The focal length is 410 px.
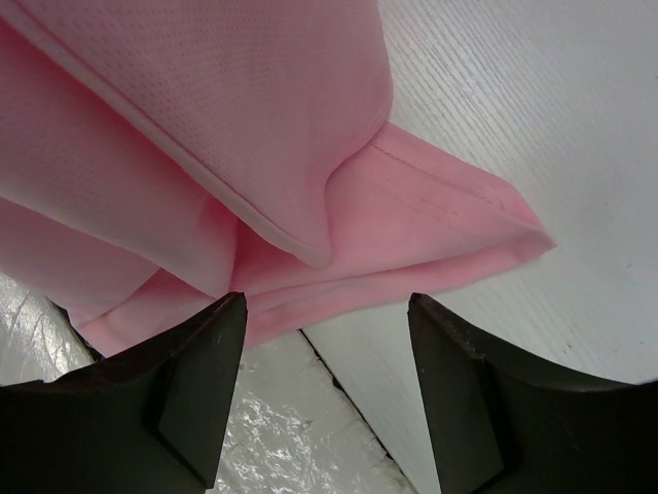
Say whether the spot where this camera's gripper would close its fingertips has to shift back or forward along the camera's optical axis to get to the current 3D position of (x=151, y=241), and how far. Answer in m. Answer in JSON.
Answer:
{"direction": "back", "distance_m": 0.022}

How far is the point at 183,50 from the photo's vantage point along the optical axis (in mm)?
84

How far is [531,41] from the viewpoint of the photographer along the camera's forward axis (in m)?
0.22

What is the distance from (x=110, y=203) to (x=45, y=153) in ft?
0.07

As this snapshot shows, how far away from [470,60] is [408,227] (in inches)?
4.04

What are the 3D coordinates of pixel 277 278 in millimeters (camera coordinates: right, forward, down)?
(-28, 234, 19)

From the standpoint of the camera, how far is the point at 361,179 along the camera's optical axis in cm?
23.3

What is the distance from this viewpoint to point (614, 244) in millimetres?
219

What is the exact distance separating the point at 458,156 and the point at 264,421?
0.647ft

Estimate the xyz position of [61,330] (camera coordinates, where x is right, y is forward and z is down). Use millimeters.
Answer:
(-179, 272, 58)

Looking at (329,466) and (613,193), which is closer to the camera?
(613,193)

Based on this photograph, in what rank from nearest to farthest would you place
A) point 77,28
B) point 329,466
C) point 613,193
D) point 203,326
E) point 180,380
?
point 77,28
point 180,380
point 203,326
point 613,193
point 329,466

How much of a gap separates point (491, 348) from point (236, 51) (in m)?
0.09

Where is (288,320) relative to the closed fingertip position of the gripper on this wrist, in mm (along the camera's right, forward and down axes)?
(-22, 96, 25)

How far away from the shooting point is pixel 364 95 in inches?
7.43

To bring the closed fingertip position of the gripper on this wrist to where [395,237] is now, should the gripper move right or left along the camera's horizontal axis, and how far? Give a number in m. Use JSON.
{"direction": "right", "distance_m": 0.038}

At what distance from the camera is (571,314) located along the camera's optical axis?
0.733 feet

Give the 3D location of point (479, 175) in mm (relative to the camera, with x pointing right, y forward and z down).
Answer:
(86, 225, -39)

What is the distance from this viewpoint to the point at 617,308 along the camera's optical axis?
22.0 centimetres

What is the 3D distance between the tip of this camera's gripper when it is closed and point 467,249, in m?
0.10

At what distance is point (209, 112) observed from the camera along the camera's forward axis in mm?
97

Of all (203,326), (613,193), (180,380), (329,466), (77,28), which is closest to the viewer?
(77,28)

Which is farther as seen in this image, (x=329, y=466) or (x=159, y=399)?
(x=329, y=466)

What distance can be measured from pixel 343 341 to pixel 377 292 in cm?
3.6

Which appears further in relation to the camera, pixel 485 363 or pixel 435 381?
pixel 435 381

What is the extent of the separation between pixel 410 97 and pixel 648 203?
0.14m

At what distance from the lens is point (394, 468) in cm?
24.1
